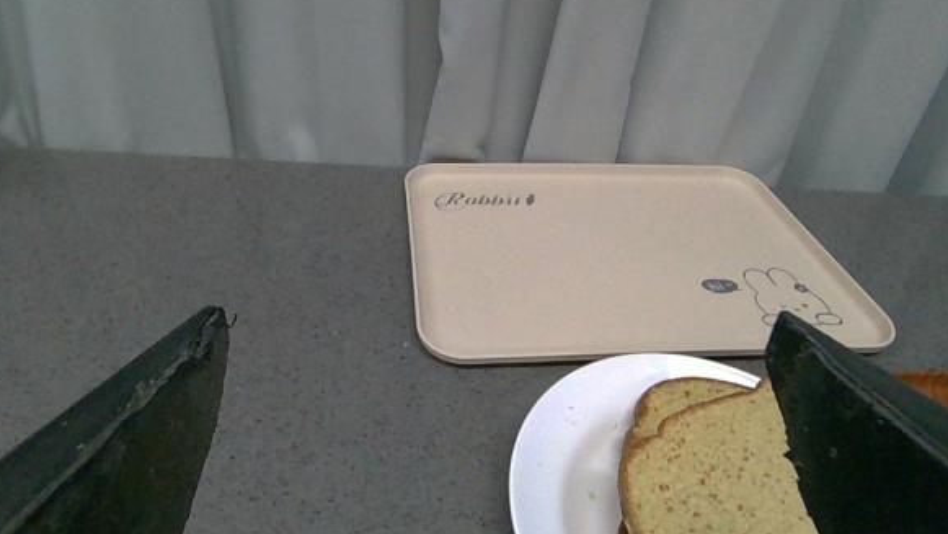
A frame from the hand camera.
<question>Need to align with the bread at pixel <713, 511>: what's my horizontal and vertical correction? Reply in plain English.</question>
<answer>The end effector points straight at the bread at pixel <713, 511> after shifting 129 millimeters right and 218 millimeters down.</answer>
<question>Is 500 millimeters more than the distance from the fingertips to the plate at pixel <565, 503>?</question>
<answer>Yes.</answer>
<question>How far away along the pointing direction is the bread at pixel <713, 511> from the gripper fingertips? Reply in plain English.</question>
<answer>Ignoring sideways offset, the bread at pixel <713, 511> is ahead of the fingertips along the gripper's axis by 122 millimeters.</answer>
